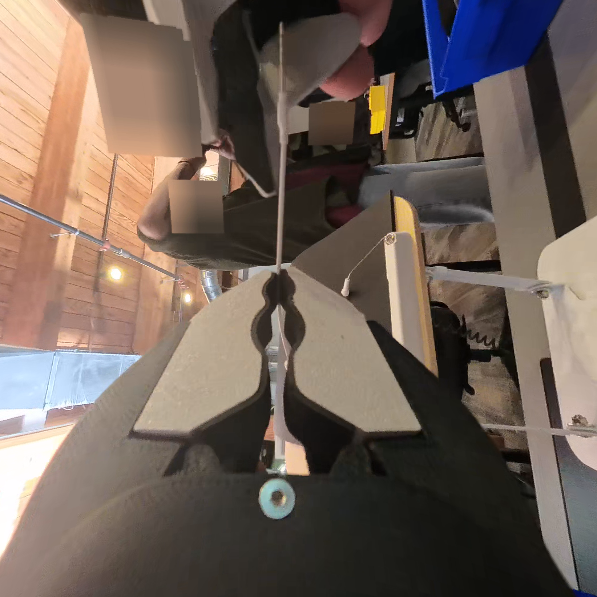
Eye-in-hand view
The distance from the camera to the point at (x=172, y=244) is 930 mm.
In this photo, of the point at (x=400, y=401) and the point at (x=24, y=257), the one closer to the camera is the point at (x=400, y=401).
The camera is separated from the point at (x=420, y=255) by 298 mm.
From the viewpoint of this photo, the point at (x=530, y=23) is 325 mm away.
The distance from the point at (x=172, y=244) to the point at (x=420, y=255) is 838 mm.
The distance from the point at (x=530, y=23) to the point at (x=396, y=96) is 2162 mm.
